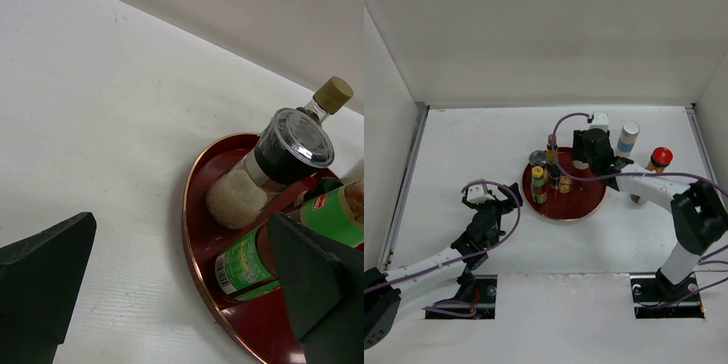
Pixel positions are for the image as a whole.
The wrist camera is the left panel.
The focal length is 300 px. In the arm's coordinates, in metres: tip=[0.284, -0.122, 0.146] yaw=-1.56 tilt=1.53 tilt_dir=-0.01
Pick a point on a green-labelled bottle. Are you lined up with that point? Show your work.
Green-labelled bottle: at (331, 220)
Where the gripper would land, going straight down: (113, 293)
Error right in the image ≈ 0.093 m
Error up in the image ≈ 0.014 m
Image right, in the arm's axes = (cos(yaw), sin(yaw)) = (cos(-1.56), sin(-1.56)) = (0.011, -1.000)
Image up, in the arm's axes = (-sin(yaw), cos(yaw)) = (1.000, 0.011)
Move = error right * image right + error up * image up = 0.093 * (0.011, -1.000) + 0.014 * (1.000, 0.011) = (0.015, -0.093) m
Target = tip + move = (0.284, -0.122) + (0.015, -0.093) = (0.299, -0.215) m
Distance to move = sqrt(0.015^2 + (-0.093)^2) = 0.094 m
Lined up (within 0.02 m)? 0.094 >= 0.02, so no
